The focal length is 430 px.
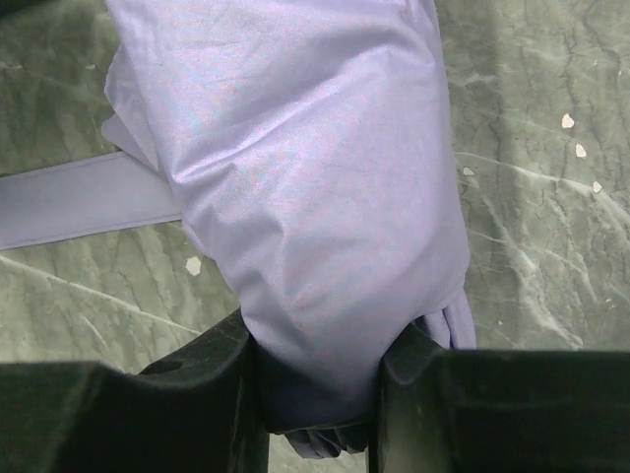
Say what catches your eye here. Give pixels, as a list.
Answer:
- flat lavender band (38, 209)

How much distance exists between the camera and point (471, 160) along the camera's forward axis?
5.65 inches

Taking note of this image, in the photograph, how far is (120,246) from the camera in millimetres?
179

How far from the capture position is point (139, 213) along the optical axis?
17.4 cm

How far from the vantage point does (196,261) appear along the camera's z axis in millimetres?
172

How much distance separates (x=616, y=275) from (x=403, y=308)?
0.339 feet

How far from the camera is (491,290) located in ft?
0.493

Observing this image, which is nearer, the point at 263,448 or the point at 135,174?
the point at 263,448

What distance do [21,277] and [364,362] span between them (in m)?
0.173

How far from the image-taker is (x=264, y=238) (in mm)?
81

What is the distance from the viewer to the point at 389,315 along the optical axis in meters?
0.083

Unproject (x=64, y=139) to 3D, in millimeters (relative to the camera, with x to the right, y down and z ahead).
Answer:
(-99, -38, 175)

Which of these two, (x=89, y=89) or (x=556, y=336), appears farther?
(x=89, y=89)

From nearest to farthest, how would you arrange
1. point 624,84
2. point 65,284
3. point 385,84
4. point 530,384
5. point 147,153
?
point 530,384, point 385,84, point 624,84, point 147,153, point 65,284

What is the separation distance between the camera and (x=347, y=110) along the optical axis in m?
0.080

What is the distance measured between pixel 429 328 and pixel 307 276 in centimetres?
3.4

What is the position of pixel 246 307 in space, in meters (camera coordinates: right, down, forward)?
(-0.014, 0.015, 0.089)

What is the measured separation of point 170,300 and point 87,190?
5.5 centimetres
